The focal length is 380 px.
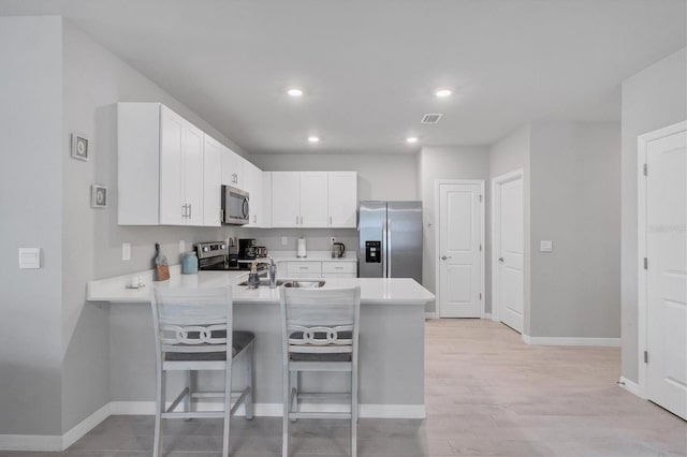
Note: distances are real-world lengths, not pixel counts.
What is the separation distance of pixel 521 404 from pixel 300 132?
362cm

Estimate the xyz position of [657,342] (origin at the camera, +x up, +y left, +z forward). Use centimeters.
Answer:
(-84, -231, 277)

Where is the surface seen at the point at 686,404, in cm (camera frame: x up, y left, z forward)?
(-118, -230, 252)

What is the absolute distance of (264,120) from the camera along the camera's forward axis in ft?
13.6

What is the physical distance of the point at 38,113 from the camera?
2184mm

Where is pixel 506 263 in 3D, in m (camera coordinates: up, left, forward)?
(-0.47, -2.19, 5.08)

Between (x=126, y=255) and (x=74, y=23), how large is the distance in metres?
1.50

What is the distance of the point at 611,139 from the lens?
4227mm

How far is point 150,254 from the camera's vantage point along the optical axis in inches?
122

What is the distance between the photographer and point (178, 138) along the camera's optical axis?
286 centimetres

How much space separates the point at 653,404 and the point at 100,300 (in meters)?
3.94

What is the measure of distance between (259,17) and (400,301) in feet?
6.21

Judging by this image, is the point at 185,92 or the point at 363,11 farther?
the point at 185,92

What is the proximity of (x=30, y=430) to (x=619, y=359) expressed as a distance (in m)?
4.83

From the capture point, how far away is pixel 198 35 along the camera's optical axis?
2.37 metres

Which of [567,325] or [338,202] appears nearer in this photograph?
[567,325]

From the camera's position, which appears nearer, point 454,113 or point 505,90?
point 505,90

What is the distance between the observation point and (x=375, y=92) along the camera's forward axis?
3299 millimetres

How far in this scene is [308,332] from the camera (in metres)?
2.10

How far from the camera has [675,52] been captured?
8.56 ft

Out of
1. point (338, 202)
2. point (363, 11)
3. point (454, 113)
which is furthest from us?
point (338, 202)

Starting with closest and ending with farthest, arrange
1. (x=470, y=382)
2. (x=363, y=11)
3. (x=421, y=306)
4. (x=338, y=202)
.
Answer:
(x=363, y=11) < (x=421, y=306) < (x=470, y=382) < (x=338, y=202)

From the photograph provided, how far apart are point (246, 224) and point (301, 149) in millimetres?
1727
